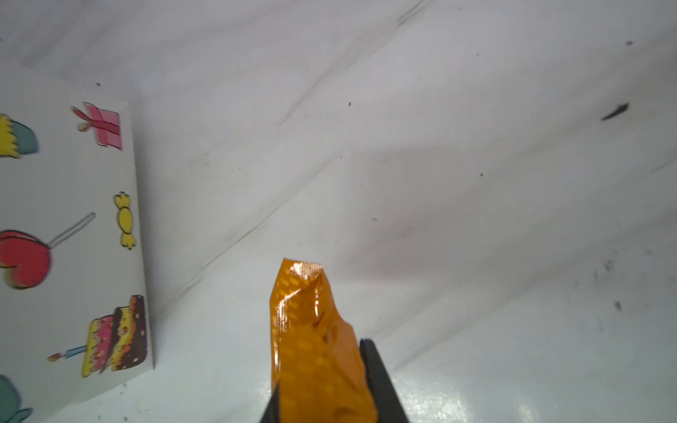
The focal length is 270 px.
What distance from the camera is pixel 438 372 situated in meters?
0.161

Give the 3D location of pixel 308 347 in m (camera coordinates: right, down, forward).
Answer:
(-0.009, 0.036, 0.076)

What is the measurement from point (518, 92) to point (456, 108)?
0.113 feet

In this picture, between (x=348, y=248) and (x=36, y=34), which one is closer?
(x=348, y=248)

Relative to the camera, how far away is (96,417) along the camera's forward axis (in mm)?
225

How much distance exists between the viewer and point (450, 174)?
0.166 meters

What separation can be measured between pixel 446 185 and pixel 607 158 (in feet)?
0.266

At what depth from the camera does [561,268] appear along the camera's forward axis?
0.485 feet

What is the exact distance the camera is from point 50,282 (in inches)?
5.84

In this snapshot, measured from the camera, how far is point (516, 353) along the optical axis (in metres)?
0.151

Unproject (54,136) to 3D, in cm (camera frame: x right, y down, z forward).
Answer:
(-17.9, -4.5, 16.0)

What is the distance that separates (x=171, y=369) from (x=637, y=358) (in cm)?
29.3

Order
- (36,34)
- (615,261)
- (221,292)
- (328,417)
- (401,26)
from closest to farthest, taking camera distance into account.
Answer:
(328,417), (615,261), (401,26), (221,292), (36,34)

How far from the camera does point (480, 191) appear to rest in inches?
6.32

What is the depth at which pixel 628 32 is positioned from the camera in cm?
14.7

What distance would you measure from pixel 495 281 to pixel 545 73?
0.386 ft

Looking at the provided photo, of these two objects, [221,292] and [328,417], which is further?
[221,292]

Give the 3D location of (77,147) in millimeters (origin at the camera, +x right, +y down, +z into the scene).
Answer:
(-174, -40, 170)

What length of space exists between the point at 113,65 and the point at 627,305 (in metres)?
0.428

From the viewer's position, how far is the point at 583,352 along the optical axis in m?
0.143

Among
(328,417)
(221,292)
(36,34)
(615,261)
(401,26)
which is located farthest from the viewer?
(36,34)

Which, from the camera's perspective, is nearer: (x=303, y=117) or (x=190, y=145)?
(x=303, y=117)

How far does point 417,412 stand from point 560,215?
0.440ft
